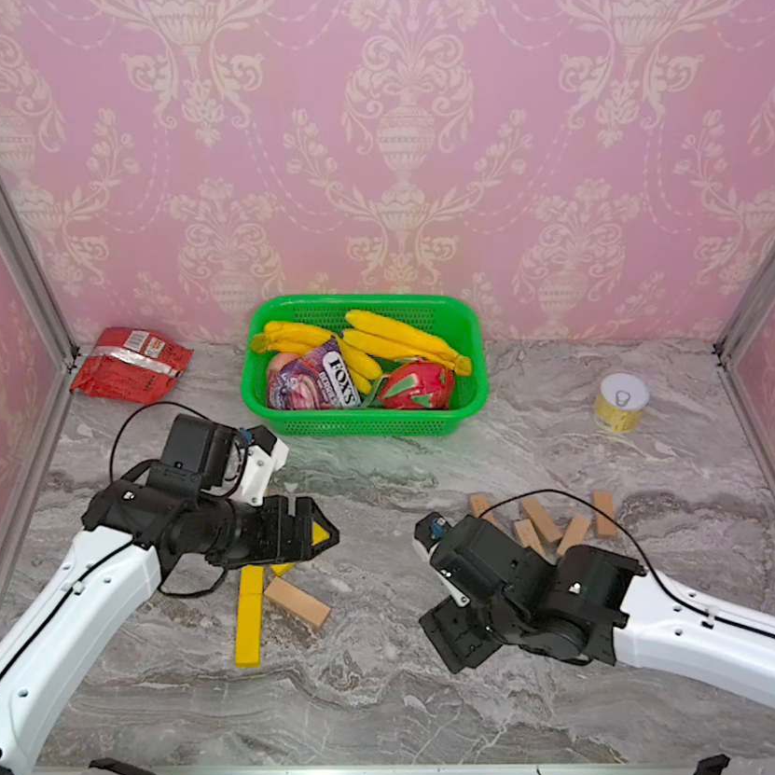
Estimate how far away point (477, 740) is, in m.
0.824
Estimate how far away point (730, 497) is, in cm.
103.8
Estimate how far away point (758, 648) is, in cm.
47.1
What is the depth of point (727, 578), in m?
0.955
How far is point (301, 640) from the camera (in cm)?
90.5
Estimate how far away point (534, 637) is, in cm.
55.7
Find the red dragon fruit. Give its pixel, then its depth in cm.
(425, 386), 105.9 cm
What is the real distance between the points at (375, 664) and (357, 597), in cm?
9.4
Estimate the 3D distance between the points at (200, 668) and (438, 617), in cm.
36.0
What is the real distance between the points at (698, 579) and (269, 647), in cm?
58.9
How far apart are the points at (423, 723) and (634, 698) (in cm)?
26.3
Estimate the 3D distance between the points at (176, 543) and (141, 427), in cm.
60.1
